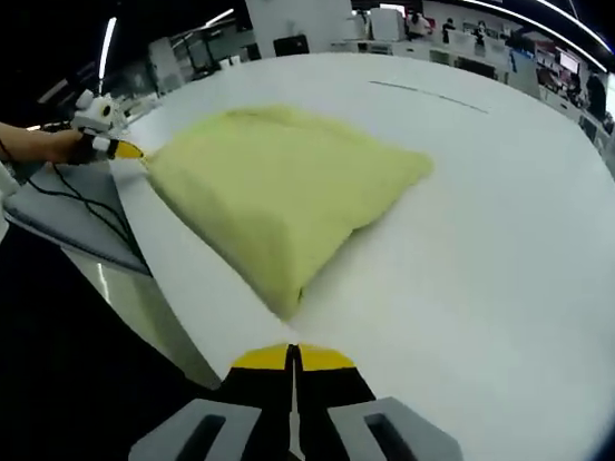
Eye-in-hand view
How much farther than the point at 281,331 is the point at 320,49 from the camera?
2150 millimetres.

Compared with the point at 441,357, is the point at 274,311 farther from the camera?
Yes.

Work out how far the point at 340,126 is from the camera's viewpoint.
285 millimetres.

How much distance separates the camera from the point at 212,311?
146 millimetres.

